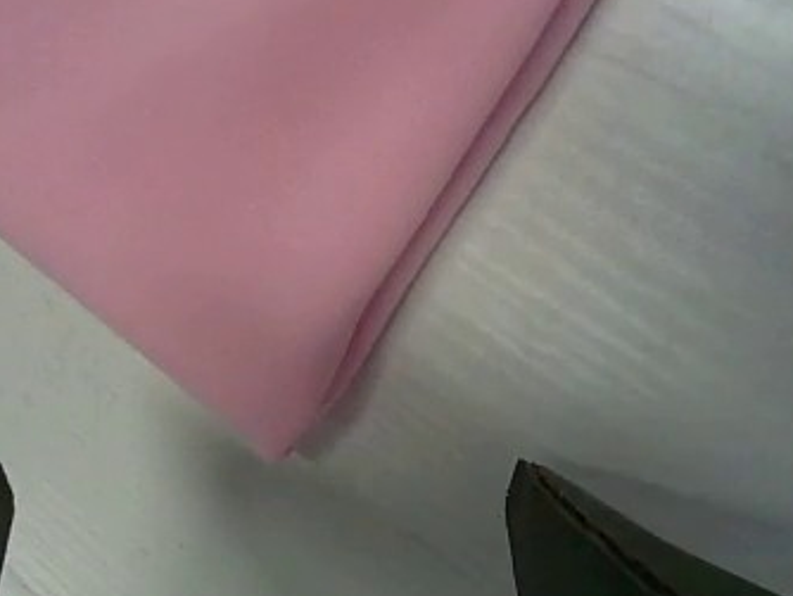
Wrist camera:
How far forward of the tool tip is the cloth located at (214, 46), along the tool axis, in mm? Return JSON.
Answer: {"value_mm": 66}
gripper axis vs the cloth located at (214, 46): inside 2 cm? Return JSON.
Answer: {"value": false}
